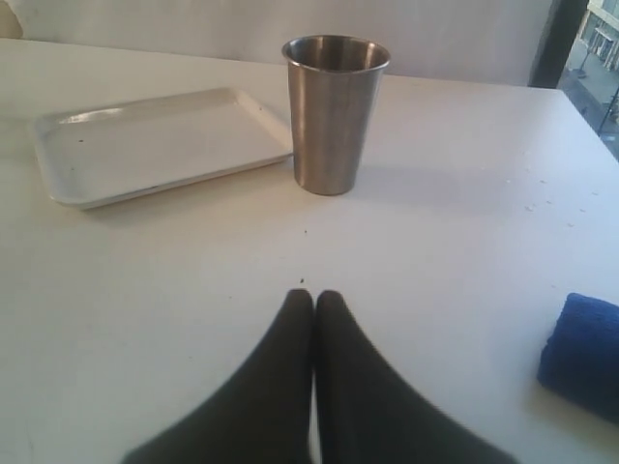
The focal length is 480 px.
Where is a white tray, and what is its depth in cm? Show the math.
Pixel: (121, 152)
Endpoints: (40, 166), (285, 125)
Size in the image = √((285 − 40)² + (166 − 125)²) = 248 px
Actual size ≈ 25.0 cm
Distance from the camera = focal length × actual size / size in the image = 480 × 25.0 / 248 = 48.4 cm
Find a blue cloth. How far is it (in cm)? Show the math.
Pixel: (578, 364)
Endpoints: (578, 294), (578, 403)
Size in the image = 403 − 294 = 109 px
Actual size ≈ 6.3 cm
Distance from the camera = focal length × actual size / size in the image = 480 × 6.3 / 109 = 27.7 cm
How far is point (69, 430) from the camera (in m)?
0.262
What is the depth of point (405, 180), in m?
0.487
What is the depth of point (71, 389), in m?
0.283
